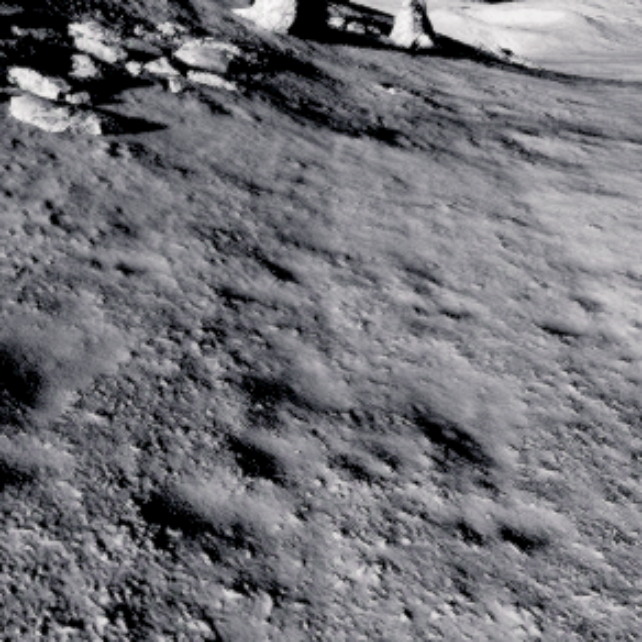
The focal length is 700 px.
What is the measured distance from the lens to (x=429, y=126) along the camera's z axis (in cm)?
1886

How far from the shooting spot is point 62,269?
8.86m

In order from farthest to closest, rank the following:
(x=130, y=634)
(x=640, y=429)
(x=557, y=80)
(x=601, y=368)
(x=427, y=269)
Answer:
(x=557, y=80) → (x=427, y=269) → (x=601, y=368) → (x=640, y=429) → (x=130, y=634)

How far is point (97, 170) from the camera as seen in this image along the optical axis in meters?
12.1

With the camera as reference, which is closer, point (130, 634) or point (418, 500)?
point (130, 634)

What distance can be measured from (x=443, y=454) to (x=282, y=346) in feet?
7.86

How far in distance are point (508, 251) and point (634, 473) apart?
5.48 metres

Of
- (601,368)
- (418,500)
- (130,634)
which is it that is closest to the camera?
(130,634)

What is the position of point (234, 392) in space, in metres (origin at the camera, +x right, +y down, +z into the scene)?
(-0.87, 0.74, 7.00)

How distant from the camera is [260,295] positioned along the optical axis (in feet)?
29.8

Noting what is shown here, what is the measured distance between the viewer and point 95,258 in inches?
365

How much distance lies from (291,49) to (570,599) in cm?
2290

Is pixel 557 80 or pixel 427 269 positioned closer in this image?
pixel 427 269

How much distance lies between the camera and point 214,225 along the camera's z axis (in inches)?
428

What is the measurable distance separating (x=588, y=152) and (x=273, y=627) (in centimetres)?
1544

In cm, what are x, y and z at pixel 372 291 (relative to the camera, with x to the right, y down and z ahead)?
(68, -33, 966)

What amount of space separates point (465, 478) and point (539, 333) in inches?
133

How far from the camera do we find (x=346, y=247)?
36.0ft

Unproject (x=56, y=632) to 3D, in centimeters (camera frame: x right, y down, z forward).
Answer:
(-169, 197, 414)

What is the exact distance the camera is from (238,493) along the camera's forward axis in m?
5.62

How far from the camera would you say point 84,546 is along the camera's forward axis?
4.83m

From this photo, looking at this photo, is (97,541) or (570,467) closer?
(97,541)

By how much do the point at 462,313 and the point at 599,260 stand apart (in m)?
3.19
